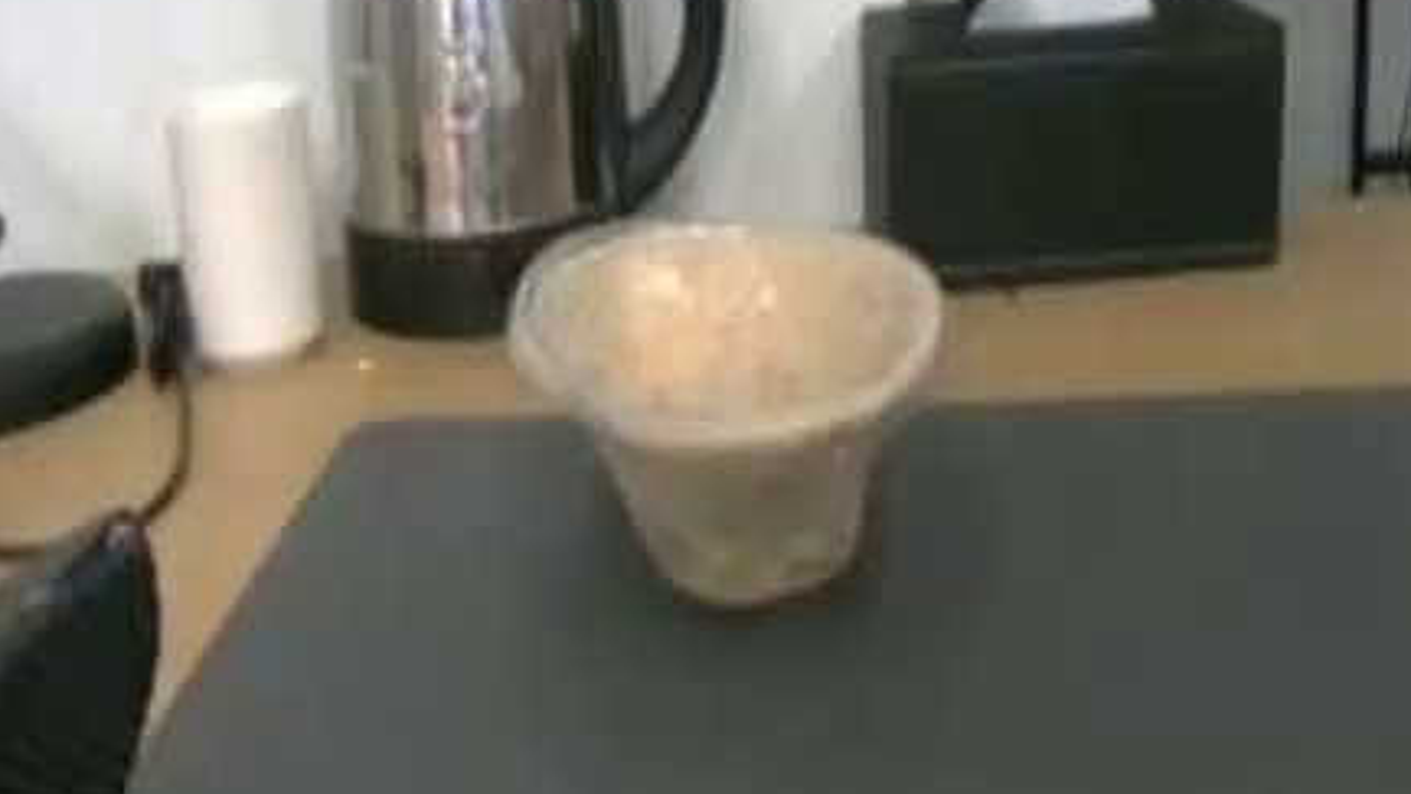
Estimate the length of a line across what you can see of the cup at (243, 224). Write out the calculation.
True size ~ 6.3 cm
Edges: (179, 228), (316, 220)
Size in pixels = sqrt((316 - 179)**2 + (228 - 220)**2) = 137 px
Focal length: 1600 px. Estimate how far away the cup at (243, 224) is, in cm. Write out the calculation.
Distance from the camera = focal length * true size / size in pixels = 1600 * 6.3 / 137 = 73.6 cm
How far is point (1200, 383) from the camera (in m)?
0.656
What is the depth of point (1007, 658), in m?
0.474
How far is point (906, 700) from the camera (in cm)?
45.7
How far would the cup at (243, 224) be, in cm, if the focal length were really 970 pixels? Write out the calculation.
Distance from the camera = focal length * true size / size in pixels = 970 * 6.3 / 137 = 44.6 cm
